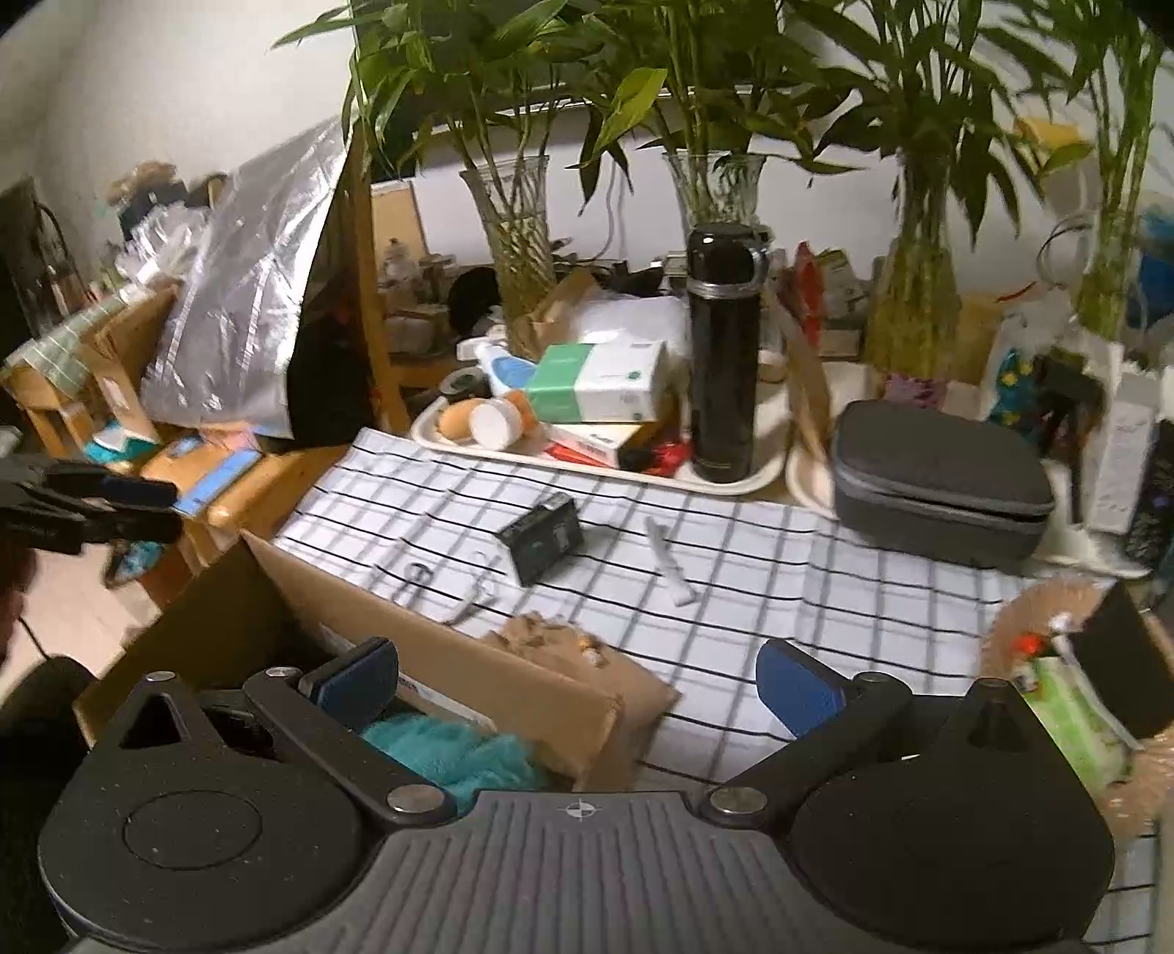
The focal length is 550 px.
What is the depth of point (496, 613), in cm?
44.0
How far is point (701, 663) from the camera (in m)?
0.377
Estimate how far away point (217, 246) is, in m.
0.772
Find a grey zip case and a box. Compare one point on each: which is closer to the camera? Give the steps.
Grey zip case: pixel (935, 485), depth ≈ 36.3 cm
Box: pixel (617, 382), depth ≈ 51.8 cm
Depths: 36.3 < 51.8
Answer: grey zip case
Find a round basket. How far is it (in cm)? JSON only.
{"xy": [1025, 614], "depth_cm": 32.3}
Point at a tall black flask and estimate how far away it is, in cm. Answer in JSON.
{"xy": [727, 256], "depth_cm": 38.0}
